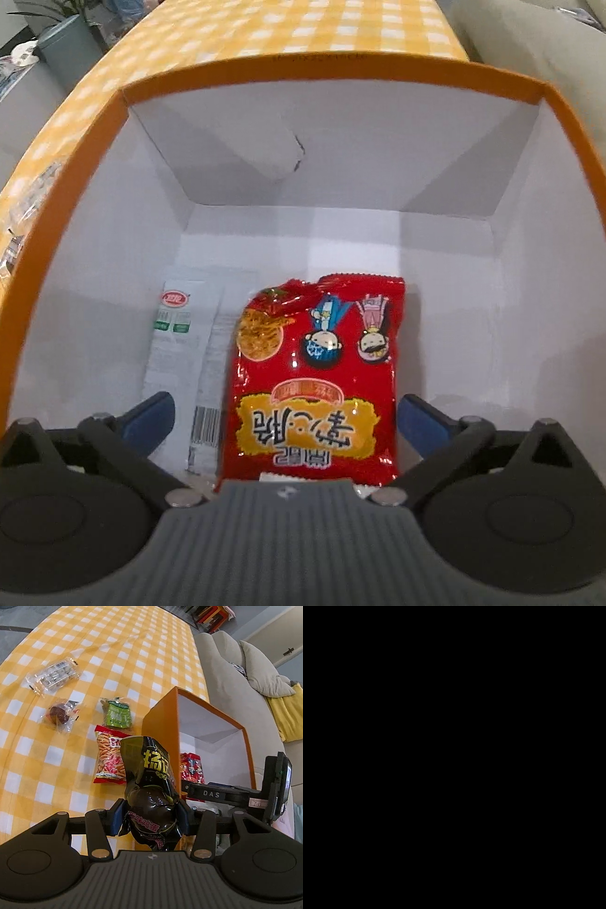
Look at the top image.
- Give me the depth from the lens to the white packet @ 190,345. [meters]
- It's about 0.192m away.
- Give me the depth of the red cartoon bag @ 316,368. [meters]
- It's about 0.152m away.
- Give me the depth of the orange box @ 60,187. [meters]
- It's about 0.113m away.
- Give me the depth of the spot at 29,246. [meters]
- It's about 0.101m away.
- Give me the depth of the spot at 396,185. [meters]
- It's about 0.184m away.
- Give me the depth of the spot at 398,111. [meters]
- It's about 0.137m away.
